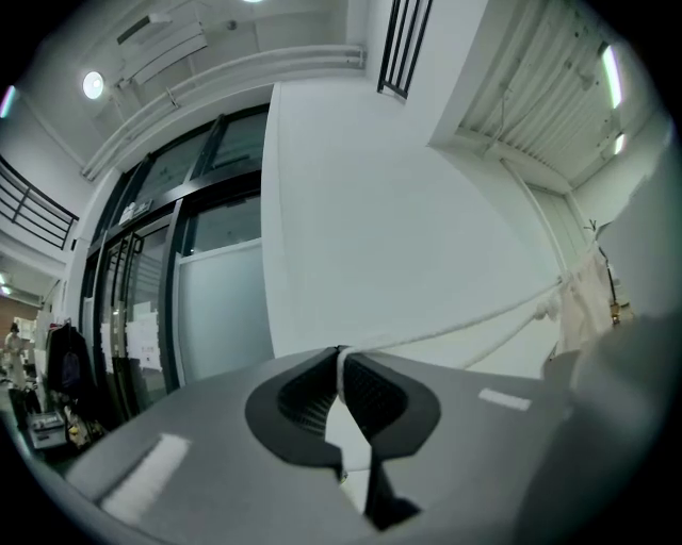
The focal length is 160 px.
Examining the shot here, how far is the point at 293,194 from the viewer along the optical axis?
74.8cm

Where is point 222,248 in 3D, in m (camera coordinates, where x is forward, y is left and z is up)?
(1.032, 0.856, 0.153)

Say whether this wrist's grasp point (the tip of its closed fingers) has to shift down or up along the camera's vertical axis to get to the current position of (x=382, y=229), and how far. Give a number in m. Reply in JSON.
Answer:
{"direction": "up", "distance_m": 0.234}

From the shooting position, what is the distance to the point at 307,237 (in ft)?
2.210

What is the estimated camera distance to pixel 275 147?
2.864 feet

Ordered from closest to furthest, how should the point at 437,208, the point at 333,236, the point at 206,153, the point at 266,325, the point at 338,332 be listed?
1. the point at 338,332
2. the point at 333,236
3. the point at 437,208
4. the point at 266,325
5. the point at 206,153

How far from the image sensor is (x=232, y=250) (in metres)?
1.026

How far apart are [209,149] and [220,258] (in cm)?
180.3

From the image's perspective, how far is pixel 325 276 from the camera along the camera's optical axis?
0.626m

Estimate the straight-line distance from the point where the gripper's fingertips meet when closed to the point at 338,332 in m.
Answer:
0.489

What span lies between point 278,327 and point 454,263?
816 mm

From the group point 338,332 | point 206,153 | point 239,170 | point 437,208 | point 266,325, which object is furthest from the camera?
point 206,153

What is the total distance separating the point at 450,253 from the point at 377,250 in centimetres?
37.0

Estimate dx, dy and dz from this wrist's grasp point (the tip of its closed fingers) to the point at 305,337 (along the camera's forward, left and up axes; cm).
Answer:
(44.4, 12.8, -19.9)

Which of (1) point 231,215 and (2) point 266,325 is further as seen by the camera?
(1) point 231,215

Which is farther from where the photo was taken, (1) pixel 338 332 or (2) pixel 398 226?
(2) pixel 398 226

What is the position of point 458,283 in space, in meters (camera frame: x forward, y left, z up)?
(0.634, -0.555, -0.067)

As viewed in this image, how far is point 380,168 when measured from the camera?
829 millimetres

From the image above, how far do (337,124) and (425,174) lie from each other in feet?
2.575

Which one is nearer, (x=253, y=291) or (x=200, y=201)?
(x=253, y=291)

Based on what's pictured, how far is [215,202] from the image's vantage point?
122.4 centimetres

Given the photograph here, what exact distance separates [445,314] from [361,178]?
0.788m

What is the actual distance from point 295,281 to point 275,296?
0.097m

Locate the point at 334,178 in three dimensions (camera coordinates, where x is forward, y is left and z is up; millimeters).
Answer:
(788, 21, 486)

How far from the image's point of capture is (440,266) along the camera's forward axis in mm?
656

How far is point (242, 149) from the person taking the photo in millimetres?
1665

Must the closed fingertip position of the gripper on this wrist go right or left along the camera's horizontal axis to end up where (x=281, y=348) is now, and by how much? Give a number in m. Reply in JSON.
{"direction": "left", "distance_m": 0.212}
